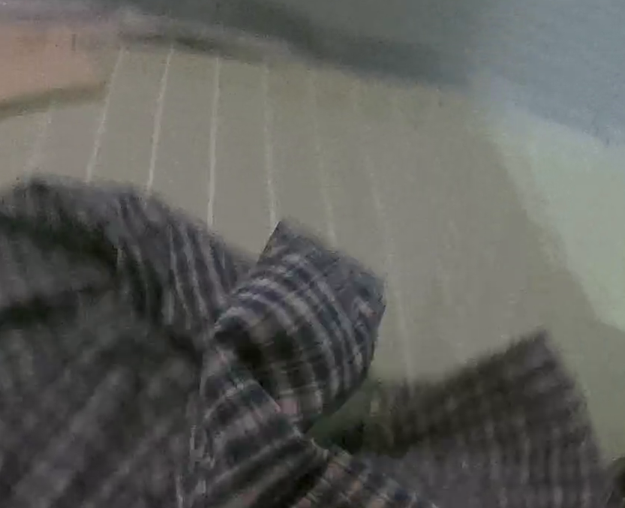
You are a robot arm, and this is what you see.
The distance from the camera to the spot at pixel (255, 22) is 17.5in.
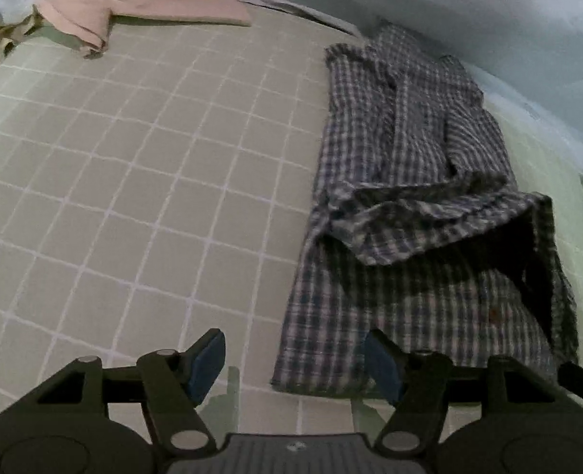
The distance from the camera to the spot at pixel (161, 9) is 14.2in.
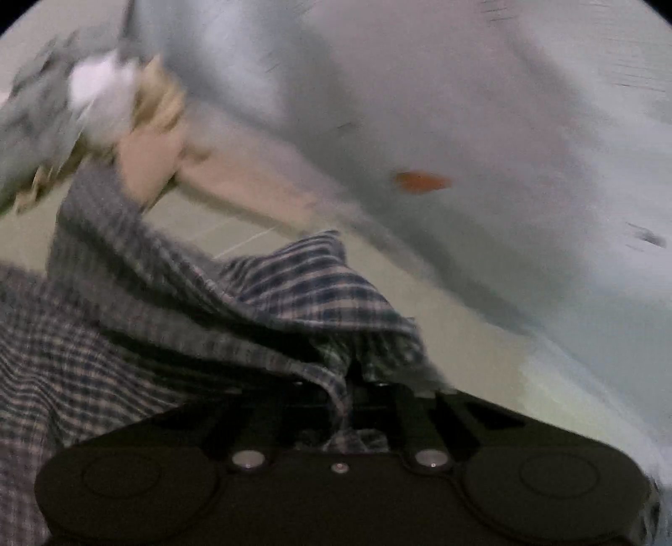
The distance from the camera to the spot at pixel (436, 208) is 13.7in.
